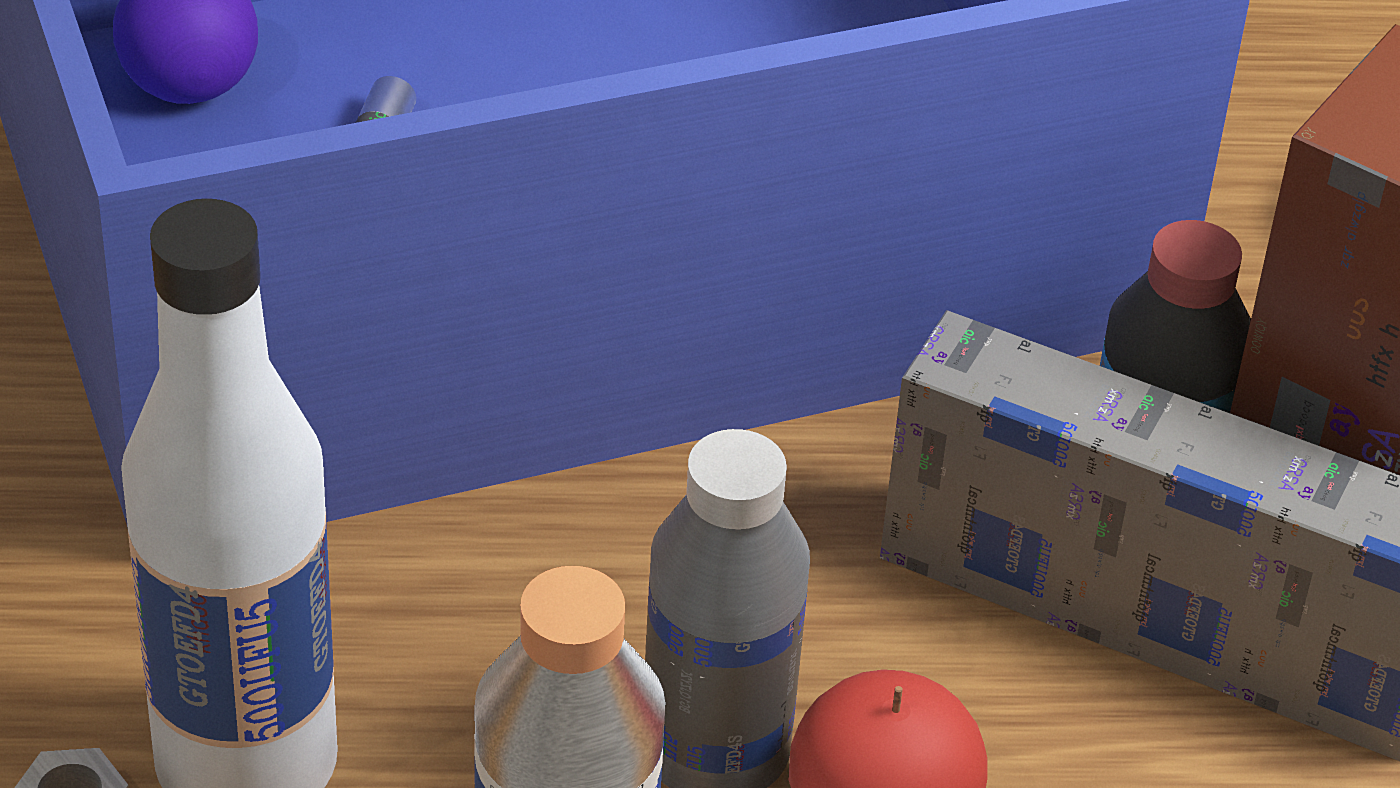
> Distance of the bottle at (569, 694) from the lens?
About 95.8cm.
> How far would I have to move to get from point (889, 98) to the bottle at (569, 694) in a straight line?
About 26.7cm.
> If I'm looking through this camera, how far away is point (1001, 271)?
About 120.1cm.
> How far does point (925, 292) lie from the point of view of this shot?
About 119.5cm.
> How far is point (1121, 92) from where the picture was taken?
About 115.7cm.
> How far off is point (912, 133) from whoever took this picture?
About 113.6cm.
